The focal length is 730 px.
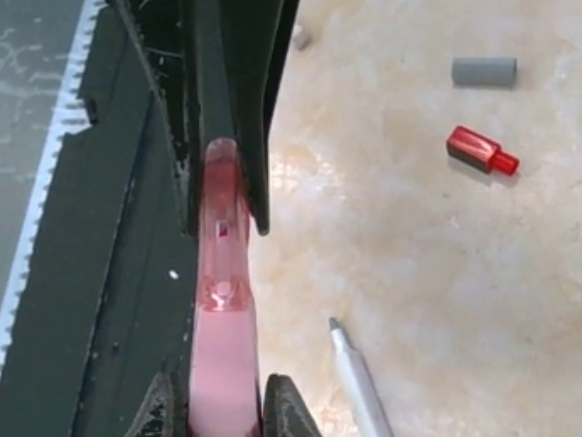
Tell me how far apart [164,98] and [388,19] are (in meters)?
0.264

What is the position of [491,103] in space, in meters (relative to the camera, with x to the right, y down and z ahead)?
(0.099, -0.056, 0.375)

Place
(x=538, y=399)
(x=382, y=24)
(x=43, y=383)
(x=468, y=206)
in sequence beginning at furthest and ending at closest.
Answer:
(x=382, y=24) > (x=43, y=383) > (x=468, y=206) > (x=538, y=399)

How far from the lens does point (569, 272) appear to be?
13.03 inches

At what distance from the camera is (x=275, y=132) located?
40.6cm

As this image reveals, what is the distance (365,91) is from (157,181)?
12.4 centimetres

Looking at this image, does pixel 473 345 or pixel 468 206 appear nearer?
pixel 473 345

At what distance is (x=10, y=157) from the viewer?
17.67 inches

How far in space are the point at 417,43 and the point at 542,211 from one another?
11.7cm

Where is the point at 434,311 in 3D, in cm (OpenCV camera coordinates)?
(6.6, 4.4, 34.1)

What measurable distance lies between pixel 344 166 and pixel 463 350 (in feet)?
0.374

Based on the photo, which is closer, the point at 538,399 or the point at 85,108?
the point at 538,399

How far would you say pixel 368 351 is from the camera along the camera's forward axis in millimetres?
342

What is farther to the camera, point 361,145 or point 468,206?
point 361,145

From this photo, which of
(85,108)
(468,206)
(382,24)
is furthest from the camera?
(85,108)

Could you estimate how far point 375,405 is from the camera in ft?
1.071

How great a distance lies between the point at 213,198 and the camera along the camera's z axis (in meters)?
0.179

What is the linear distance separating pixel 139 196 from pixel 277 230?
0.086 m

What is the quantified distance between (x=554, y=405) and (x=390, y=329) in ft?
0.258

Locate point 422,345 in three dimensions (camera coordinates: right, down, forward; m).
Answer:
(0.060, 0.059, 0.336)

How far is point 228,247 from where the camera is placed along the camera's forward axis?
0.535 ft

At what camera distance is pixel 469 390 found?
0.322 metres

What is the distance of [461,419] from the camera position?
0.318 metres
